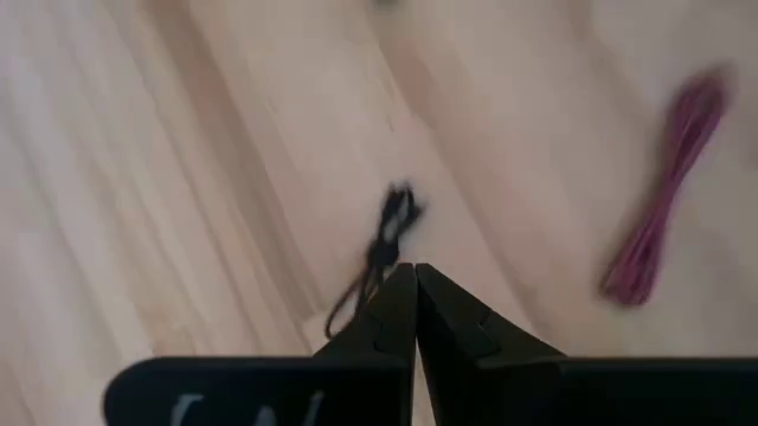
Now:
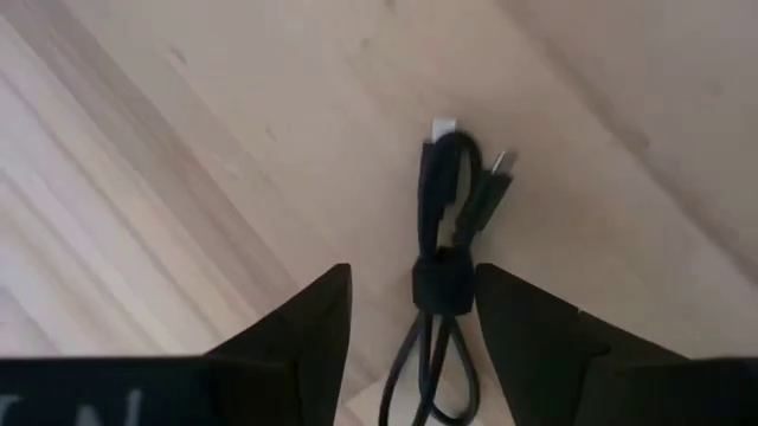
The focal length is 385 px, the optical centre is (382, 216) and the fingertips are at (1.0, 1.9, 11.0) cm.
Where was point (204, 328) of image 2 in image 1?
[222, 270]
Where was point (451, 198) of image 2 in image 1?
[396, 212]
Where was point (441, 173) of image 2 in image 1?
[395, 199]
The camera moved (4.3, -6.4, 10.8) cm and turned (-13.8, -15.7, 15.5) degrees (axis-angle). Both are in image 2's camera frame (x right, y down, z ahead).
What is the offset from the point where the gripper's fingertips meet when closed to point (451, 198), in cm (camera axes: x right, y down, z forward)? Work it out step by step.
Same point in image 1: (396, 212)
Lens distortion: small
Without the rotation = (396, 212) rotated by (13.8, 15.7, -15.5) degrees = (492, 96)
Shift in y = 96 − 198 = -102 px
Pixels from centre = 96 − 216 = -120 px
Depth = (focal length × move down − pixels from centre × move ahead) ÷ shift = (385 × (-6.4) − (-120) × 10.8) ÷ (-102) = (-2464 − (-1296)) ÷ (-102) = -1168 ÷ (-102) = 11.5 cm
Right of the camera = (x − centre x) × depth ÷ focal length = (451 − 382) × 11.5 ÷ 385 = 2.1 cm
Down from the camera = (y − centre y) × depth ÷ focal length = (198 − 216) × 11.5 ÷ 385 = -0.5 cm
Offset = (right, down, depth) − fingertips = (2.1, -0.5, 11.5) − (1.0, 1.9, 11.0) = (1.1, -2.4, 0.5) cm
Between the fingers? no
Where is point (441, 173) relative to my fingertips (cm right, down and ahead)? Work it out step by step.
Same point in image 1: (395, 199)
Lens distortion: small
Without the rotation = (395, 199) rotated by (13.8, 15.7, -15.5) degrees = (488, 82)
Shift in y = 82 − 173 = -91 px
Pixels from centre = 82 − 216 = -134 px
Depth = (focal length × move down − pixels from centre × move ahead) ÷ shift = (385 × (-6.4) − (-134) × 10.8) ÷ (-91) = (-2464 − (-1447.2)) ÷ (-91) = -1016.8 ÷ (-91) = 11.2 cm
Right of the camera = (x − centre x) × depth ÷ focal length = (441 − 382) × 11.2 ÷ 385 = 1.7 cm
Down from the camera = (y − centre y) × depth ÷ focal length = (173 − 216) × 11.2 ÷ 385 = -1.3 cm
Offset = (right, down, depth) − fingertips = (1.7, -1.3, 11.2) − (1.0, 1.9, 11.0) = (0.7, -3.2, 0.2) cm
Between the fingers? no
